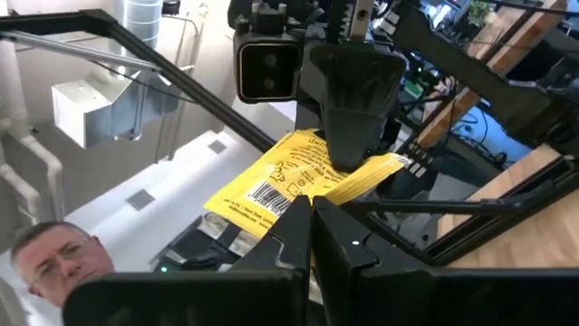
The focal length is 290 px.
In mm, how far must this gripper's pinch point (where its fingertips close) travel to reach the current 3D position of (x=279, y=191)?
22

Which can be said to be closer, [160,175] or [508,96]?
[508,96]

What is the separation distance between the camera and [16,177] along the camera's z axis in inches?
76.80

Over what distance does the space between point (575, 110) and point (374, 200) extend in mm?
352

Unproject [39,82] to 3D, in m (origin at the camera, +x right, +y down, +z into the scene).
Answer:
(-1.652, -0.529, 1.937)

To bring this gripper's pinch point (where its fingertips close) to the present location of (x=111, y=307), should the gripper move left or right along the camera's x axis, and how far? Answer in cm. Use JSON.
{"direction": "left", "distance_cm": 3.1}

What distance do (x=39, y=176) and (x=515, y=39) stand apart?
2890 mm

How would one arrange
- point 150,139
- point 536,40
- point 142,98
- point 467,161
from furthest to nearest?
point 150,139
point 142,98
point 467,161
point 536,40

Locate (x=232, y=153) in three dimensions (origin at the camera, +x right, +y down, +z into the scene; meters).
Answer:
(-0.745, -0.119, 3.979)

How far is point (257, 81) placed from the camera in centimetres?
20.8

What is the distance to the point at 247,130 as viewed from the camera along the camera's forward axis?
67.7 cm

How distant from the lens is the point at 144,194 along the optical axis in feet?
10.438

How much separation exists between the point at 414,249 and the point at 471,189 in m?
1.381

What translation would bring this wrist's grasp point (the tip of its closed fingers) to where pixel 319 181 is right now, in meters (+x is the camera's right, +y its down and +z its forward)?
(0.004, -0.010, 0.020)

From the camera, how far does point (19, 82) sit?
174.9 centimetres

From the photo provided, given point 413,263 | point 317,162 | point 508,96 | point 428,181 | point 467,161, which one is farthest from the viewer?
point 428,181

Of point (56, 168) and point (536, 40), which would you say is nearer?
point (536, 40)

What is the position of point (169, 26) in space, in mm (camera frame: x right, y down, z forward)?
(-1100, -1268, 2731)

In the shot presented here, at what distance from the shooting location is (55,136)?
2230mm

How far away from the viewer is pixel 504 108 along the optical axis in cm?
45.1

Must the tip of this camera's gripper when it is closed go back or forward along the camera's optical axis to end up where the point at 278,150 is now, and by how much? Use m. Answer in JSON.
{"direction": "forward", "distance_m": 0.037}

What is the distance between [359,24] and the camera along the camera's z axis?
0.165 meters

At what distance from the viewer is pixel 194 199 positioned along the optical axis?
11.036 feet

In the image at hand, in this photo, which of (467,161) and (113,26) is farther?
(467,161)

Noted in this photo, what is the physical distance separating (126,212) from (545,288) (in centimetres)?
344.0

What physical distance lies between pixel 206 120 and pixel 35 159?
208.1cm

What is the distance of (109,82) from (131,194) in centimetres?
146.1
